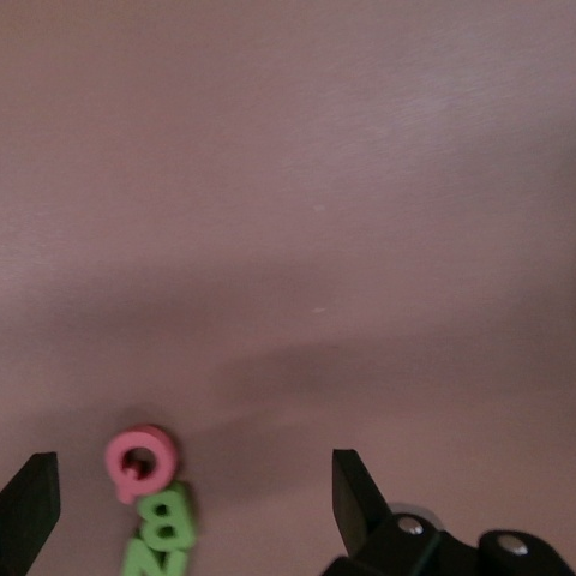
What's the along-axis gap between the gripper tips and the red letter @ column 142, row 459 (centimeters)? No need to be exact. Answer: 6
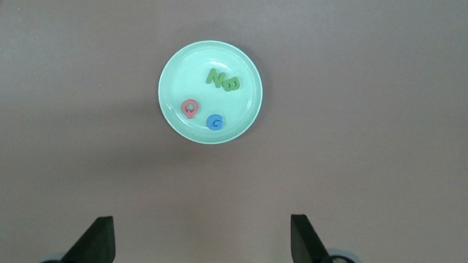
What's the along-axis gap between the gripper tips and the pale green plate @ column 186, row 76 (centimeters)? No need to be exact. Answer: 43
